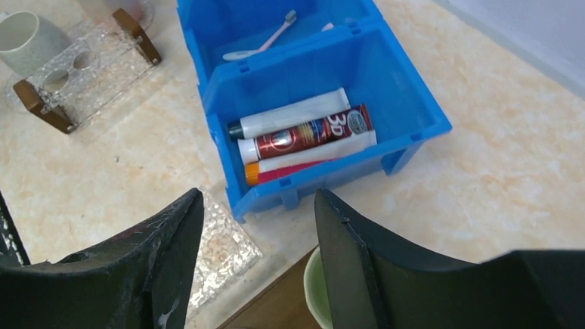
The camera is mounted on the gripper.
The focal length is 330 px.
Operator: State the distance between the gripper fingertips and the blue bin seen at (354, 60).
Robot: about 31.5 cm
